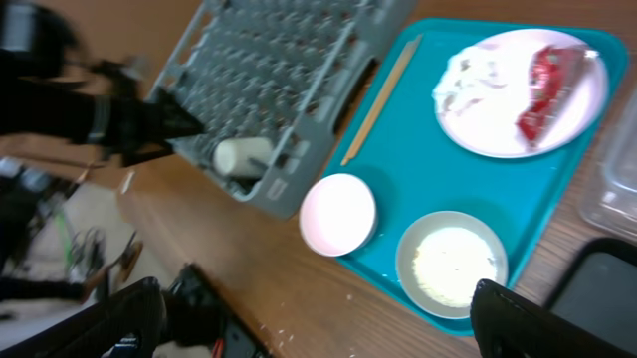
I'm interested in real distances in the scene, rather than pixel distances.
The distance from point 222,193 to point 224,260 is 0.142 m.
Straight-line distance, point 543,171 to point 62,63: 0.555 m.
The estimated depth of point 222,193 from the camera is 0.685 m.
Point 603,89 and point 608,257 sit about 0.187 m from each other.
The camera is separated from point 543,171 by 0.385 m.
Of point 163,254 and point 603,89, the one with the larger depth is point 163,254.
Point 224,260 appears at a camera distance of 0.622 m.
